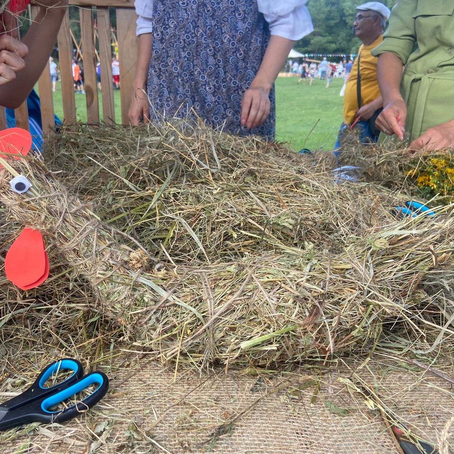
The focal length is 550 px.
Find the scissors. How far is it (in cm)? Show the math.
Position in the image: (412, 210)
Endpoints: (392, 210), (436, 213)
Size in the image = sqrt((436 - 392)^2 + (213 - 210)^2) = 44 px
Actual size ≈ 9.7 cm
Distance from the camera = focal length * actual size / size in the image = 550 * 9.7 / 44 = 121.2 cm
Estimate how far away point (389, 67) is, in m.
1.732
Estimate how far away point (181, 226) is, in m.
1.101
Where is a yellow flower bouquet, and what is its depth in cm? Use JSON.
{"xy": [450, 180], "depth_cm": 130.3}
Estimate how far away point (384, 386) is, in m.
0.922
